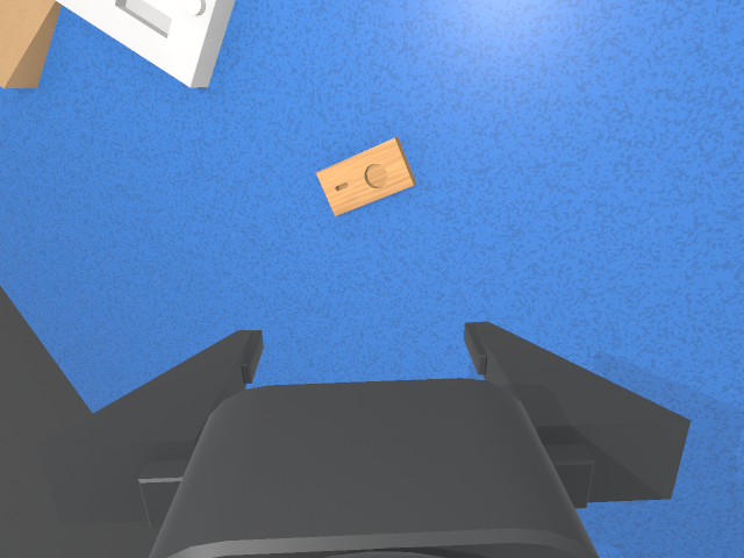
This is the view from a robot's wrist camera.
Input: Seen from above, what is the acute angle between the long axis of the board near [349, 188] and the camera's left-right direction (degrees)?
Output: 25
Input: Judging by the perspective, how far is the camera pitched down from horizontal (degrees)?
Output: 61
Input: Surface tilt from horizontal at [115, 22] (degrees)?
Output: 0
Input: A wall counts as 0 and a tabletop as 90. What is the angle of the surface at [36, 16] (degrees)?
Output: 74
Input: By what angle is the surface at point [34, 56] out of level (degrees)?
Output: 90
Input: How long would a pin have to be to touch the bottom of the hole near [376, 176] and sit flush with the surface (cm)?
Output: 0.7
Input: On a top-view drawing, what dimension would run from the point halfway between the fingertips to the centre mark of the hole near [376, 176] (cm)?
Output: 9.4
